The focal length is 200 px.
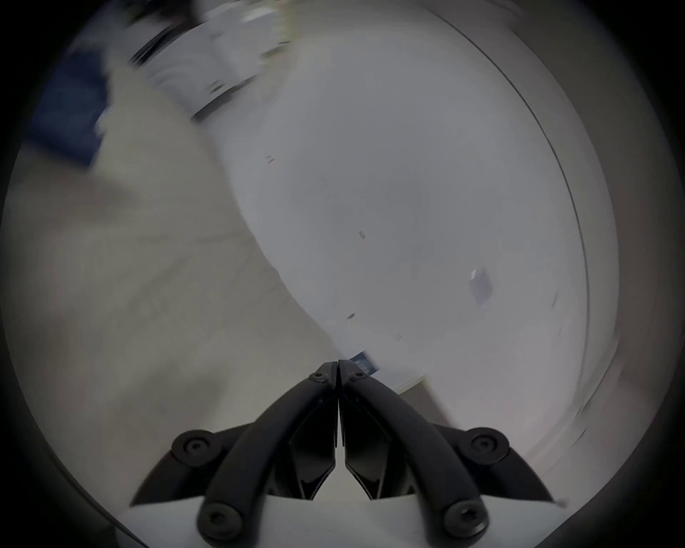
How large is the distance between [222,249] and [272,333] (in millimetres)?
311

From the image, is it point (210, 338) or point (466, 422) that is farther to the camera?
point (466, 422)

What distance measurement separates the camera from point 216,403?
0.252 meters

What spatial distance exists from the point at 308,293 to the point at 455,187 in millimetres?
1065

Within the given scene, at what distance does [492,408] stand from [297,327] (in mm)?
2044

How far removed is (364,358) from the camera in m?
1.152

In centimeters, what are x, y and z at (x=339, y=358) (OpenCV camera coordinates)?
(-1.8, 44.4, 102.3)

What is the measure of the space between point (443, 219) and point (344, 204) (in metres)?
0.574

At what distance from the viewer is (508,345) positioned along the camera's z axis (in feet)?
4.003

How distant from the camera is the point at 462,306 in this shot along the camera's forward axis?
1.142m

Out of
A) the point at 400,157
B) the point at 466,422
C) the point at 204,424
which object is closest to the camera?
the point at 204,424

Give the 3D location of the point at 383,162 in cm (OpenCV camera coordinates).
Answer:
(22.5, -61.8, 99.9)

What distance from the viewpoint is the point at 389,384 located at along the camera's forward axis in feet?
3.905

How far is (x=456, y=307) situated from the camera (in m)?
1.139

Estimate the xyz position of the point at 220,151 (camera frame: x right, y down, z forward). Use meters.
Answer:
(-0.740, -0.745, 0.934)

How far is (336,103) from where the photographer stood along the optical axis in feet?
3.058

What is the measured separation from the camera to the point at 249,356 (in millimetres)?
416

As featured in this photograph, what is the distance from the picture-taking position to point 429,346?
45.94 inches

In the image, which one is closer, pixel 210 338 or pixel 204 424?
pixel 204 424

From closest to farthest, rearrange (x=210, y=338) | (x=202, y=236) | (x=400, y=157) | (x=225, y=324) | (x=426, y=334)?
(x=210, y=338) → (x=225, y=324) → (x=202, y=236) → (x=400, y=157) → (x=426, y=334)

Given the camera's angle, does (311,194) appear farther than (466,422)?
No

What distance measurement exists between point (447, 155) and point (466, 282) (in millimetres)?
799

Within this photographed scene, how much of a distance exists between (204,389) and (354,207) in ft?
3.257
